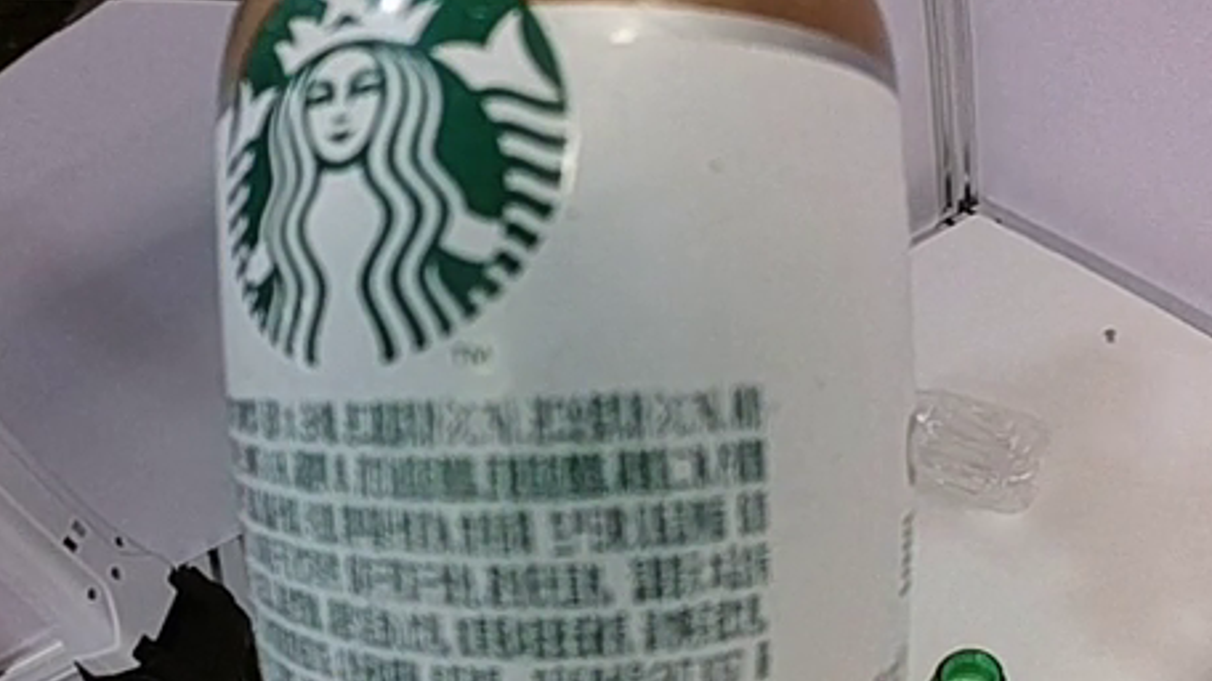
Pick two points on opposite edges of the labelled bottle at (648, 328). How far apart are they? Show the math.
True size ≈ 4.4 cm
Opposite edges: (227, 343), (907, 319)
Apparent size = √((907 - 227)² + (343 - 319)²) = 680 px
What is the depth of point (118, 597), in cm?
40.2
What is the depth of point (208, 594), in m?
0.456
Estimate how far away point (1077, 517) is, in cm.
51.1
